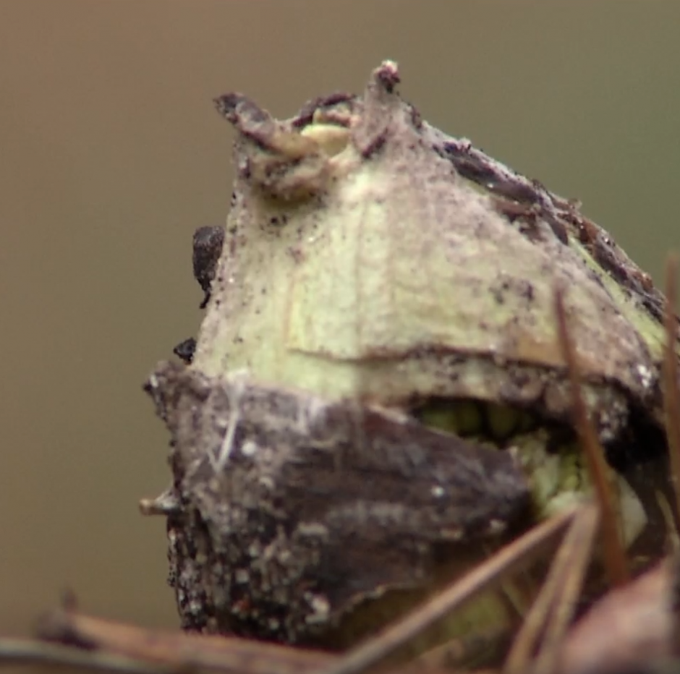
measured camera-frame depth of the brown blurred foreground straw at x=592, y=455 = 7 centimetres
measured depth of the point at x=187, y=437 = 8 centimetres
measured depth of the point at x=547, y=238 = 9 centimetres
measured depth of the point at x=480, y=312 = 8 centimetres
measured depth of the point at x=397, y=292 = 8 centimetres
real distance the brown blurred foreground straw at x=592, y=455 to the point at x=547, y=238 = 2 centimetres
